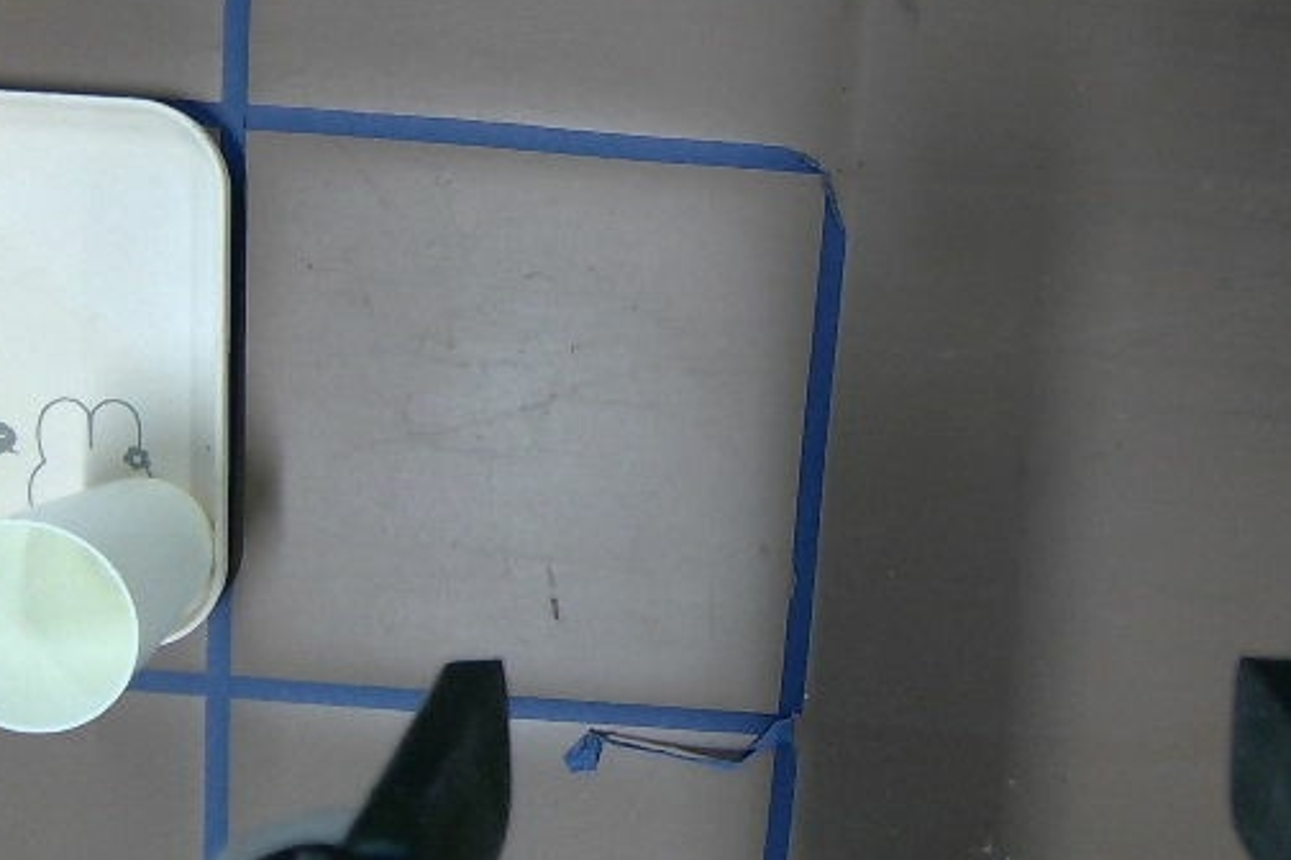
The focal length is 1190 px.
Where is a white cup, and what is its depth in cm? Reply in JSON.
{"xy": [80, 582], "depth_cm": 47.7}
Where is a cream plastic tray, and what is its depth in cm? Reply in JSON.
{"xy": [98, 198], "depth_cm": 47.2}
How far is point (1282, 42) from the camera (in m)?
0.47
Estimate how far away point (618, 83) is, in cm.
47.0
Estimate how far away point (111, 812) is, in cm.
50.8
